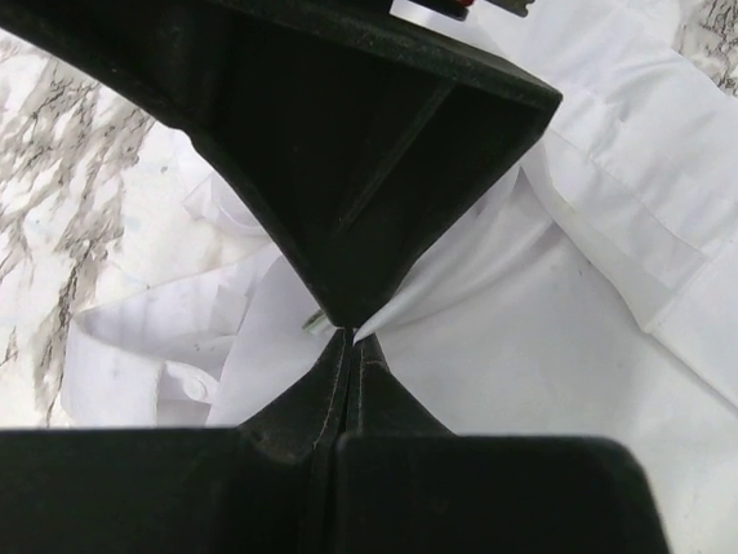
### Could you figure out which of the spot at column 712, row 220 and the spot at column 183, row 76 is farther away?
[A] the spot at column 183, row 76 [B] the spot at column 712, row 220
[B] the spot at column 712, row 220

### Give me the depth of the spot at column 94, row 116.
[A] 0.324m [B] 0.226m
[A] 0.324m

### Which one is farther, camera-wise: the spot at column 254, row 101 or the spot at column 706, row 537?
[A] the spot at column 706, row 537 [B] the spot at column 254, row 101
[A] the spot at column 706, row 537

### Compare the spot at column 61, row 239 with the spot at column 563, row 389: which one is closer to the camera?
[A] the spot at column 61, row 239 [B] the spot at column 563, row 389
[B] the spot at column 563, row 389

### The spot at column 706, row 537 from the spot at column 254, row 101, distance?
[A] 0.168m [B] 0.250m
[B] 0.250m

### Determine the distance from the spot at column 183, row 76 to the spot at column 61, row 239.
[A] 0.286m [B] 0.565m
[A] 0.286m

